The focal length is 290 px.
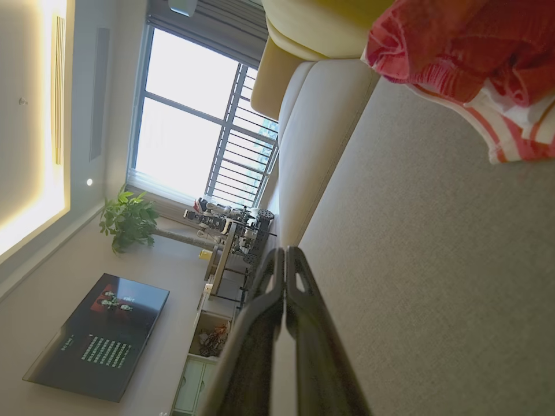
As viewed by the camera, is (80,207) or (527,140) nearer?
(527,140)

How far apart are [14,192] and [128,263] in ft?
4.129

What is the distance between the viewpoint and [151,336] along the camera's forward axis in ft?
8.686

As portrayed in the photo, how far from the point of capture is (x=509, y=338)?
0.133m

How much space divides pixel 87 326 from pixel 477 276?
122.82 inches

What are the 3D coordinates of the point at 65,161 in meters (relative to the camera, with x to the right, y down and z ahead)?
(-2.105, -0.462, 2.836)

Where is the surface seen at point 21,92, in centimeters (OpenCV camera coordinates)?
(-201.0, -90.7, 220.2)

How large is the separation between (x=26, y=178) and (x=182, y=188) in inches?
69.93

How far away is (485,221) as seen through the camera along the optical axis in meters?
0.160

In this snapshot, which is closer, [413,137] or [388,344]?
[388,344]

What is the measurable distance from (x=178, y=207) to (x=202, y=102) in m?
1.487

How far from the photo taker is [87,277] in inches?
117.19

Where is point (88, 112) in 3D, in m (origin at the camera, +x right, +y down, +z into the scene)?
(-2.016, -1.015, 3.047)

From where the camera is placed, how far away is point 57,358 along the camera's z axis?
2.232 metres

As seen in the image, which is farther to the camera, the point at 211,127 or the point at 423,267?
the point at 211,127

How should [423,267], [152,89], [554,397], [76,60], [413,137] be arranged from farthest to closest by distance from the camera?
[152,89] → [76,60] → [413,137] → [423,267] → [554,397]

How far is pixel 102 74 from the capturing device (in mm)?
3027

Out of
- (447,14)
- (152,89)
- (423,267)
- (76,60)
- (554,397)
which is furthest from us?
(152,89)

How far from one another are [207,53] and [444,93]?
360.7cm

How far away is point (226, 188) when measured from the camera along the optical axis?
160.03 inches

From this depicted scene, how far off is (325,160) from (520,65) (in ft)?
1.747

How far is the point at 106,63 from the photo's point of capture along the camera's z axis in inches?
118.94

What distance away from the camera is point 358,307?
0.258m
